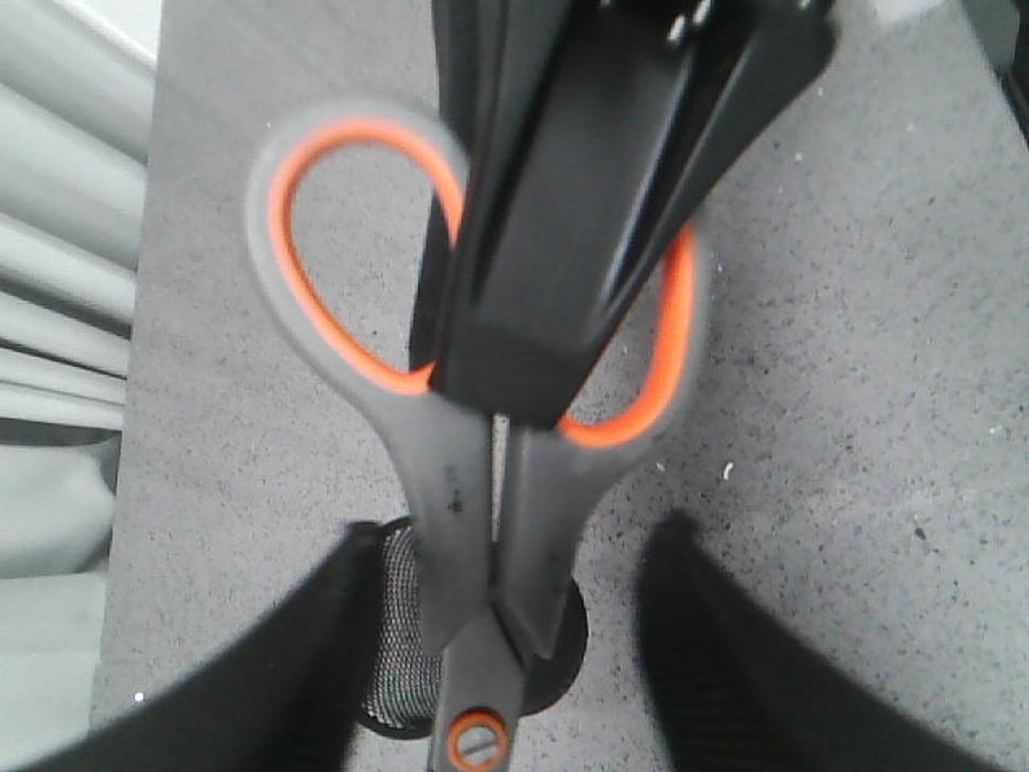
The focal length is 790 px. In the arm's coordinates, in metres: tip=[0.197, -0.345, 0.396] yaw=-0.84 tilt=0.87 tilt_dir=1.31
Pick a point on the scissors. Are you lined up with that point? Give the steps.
Scissors: at (491, 599)
Where the gripper would land if lowered straight down: (530, 581)
Offset right in the picture ≈ -0.006 m
Offset up in the picture ≈ -0.002 m
Picture right, in the arm's axes = (cos(yaw), sin(yaw)) = (cos(-0.84), sin(-0.84)) = (0.667, -0.745)
Picture up, in the arm's axes = (-sin(yaw), cos(yaw)) = (0.745, 0.667)
Move = offset right × picture right + offset up × picture up = -0.006 × (0.667, -0.745) + (-0.002) × (0.745, 0.667) = (-0.005, 0.003) m
Goal = tip + move = (0.197, -0.345) + (-0.005, 0.003) = (0.192, -0.342) m
Distance to move = √((-0.005)² + 0.003²) = 0.006 m
Lined up (within 0.02 m)? 0.006 < 0.02, so yes
